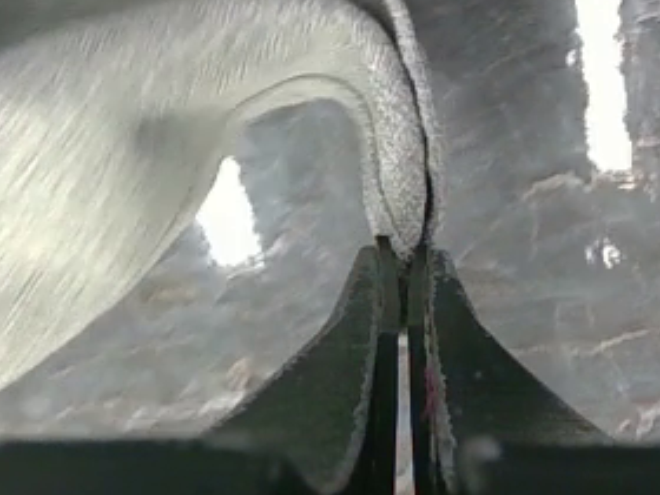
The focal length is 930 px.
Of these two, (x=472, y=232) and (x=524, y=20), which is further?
(x=472, y=232)

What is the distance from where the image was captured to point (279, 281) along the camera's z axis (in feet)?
0.675

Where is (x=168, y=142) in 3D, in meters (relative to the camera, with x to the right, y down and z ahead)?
(-0.027, -0.018, 0.159)

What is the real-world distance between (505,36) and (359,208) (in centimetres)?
4.8

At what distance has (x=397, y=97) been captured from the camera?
0.482 ft

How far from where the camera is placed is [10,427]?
239 millimetres

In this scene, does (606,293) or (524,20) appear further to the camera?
(606,293)

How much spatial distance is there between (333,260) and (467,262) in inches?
1.14

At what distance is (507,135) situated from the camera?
0.180 meters

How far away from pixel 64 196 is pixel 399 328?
73 mm

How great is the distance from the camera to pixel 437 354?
10.0cm

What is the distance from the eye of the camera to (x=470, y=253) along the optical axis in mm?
195

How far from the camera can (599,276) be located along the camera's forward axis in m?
0.194

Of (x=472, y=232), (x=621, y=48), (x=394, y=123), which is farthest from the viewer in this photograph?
(x=472, y=232)

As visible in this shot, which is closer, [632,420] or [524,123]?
[524,123]

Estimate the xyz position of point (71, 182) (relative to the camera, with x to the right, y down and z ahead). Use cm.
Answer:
(-4.2, -1.1, 15.7)

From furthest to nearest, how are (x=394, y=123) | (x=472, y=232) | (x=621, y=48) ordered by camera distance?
(x=472, y=232) > (x=621, y=48) > (x=394, y=123)

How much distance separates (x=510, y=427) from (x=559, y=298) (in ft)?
0.402

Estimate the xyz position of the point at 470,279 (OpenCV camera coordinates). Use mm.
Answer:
(30, 7, 199)

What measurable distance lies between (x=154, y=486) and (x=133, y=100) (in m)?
0.124

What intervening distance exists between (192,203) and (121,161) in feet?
0.070

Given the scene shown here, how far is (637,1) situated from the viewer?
16.3 centimetres

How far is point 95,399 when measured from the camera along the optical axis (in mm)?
230
